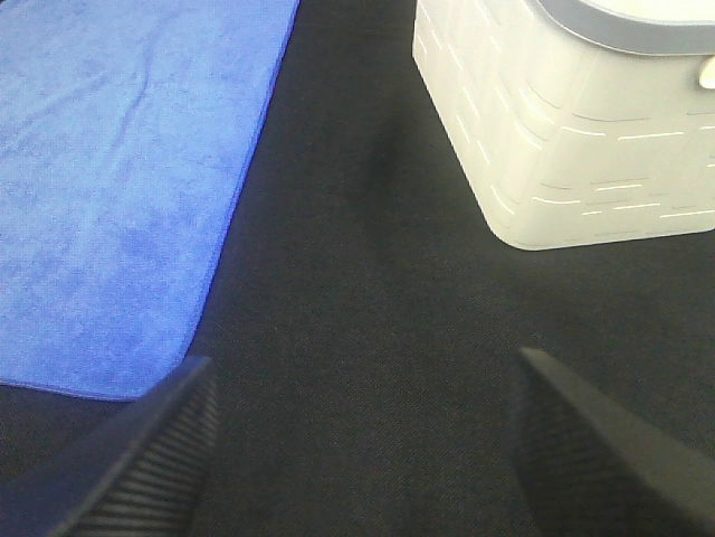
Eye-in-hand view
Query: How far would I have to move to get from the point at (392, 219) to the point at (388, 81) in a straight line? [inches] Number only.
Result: 7.5
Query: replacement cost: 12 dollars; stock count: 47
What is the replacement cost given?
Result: The replacement cost is 12 dollars.
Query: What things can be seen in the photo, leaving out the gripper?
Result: Blue cloth, off-white plastic container, black surface
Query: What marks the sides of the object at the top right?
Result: Short raised or grooved dashes
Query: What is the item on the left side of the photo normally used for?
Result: Wiping or drying things
